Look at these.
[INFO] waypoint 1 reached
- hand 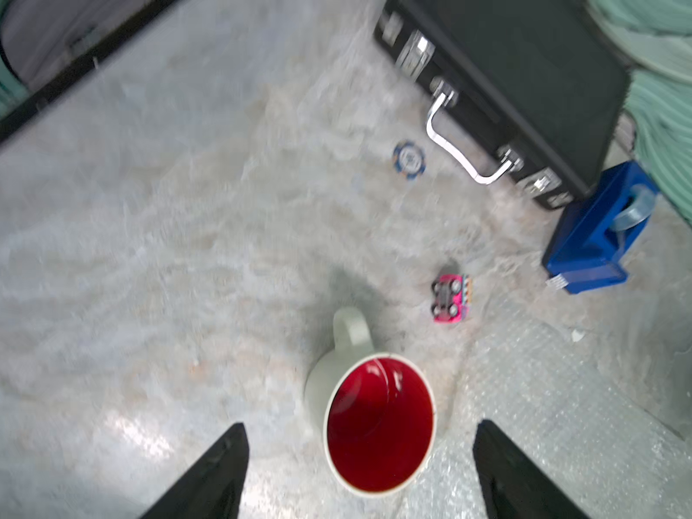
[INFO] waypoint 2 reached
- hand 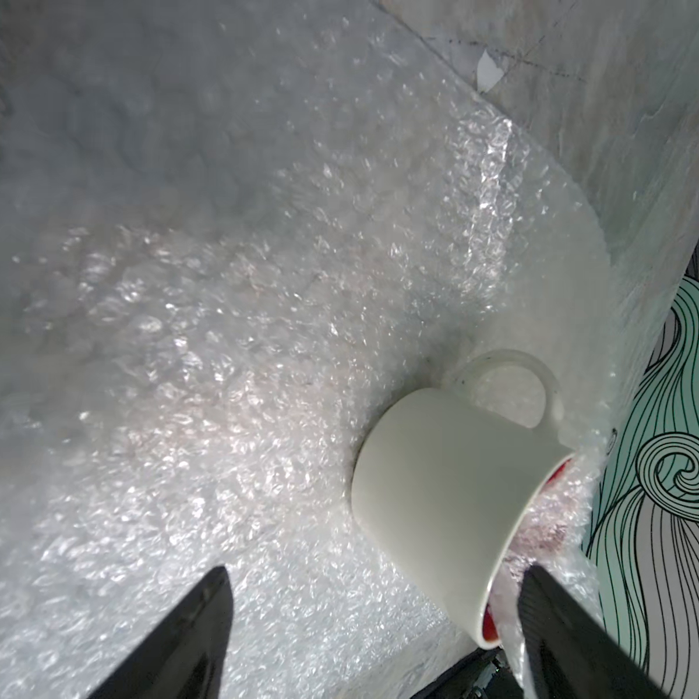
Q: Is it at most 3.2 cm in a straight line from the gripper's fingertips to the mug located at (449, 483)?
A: no
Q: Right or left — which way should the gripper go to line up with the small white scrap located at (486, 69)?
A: right
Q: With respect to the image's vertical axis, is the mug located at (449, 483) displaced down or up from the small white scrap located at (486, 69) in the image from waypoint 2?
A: down
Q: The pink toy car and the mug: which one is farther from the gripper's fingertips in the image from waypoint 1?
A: the pink toy car
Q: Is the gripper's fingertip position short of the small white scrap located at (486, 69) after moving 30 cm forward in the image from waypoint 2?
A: no
